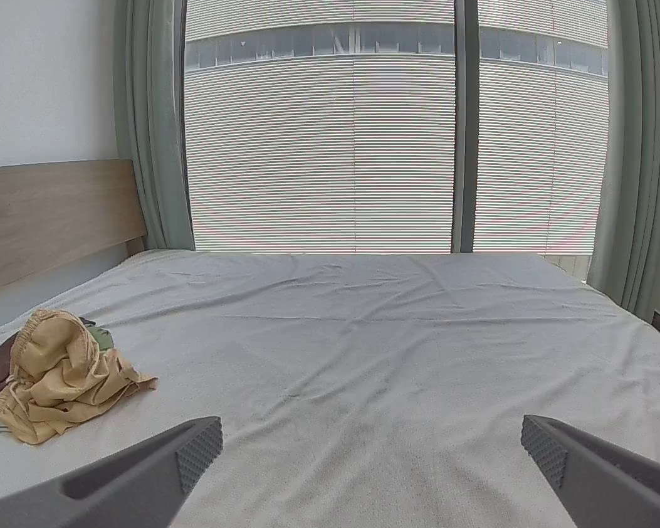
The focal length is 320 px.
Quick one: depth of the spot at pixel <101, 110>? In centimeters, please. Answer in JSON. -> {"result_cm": 133.3}
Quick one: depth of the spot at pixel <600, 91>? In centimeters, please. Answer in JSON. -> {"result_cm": 111.8}
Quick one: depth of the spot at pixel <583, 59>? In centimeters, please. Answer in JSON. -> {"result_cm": 109.9}
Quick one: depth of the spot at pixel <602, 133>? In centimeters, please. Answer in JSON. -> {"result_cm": 116.9}
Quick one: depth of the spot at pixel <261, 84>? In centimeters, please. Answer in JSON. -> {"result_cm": 145.8}
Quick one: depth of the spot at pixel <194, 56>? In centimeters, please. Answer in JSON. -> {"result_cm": 146.4}
